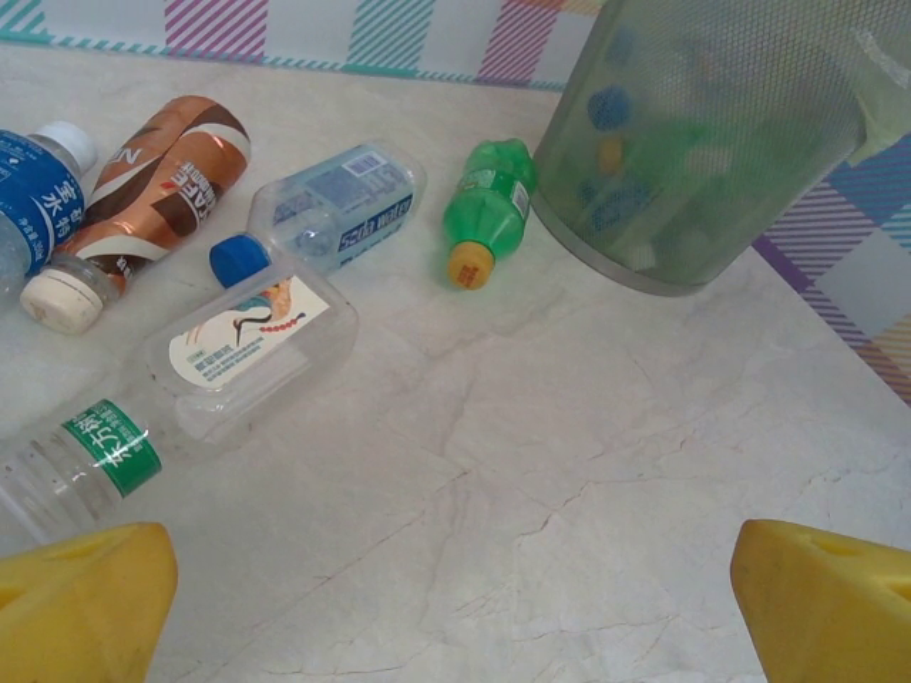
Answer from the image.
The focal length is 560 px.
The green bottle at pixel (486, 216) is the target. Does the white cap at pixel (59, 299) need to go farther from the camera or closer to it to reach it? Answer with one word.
farther
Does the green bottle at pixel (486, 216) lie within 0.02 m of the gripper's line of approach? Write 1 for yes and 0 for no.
0
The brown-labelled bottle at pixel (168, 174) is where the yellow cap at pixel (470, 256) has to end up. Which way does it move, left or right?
left
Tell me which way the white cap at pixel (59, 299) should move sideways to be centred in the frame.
right
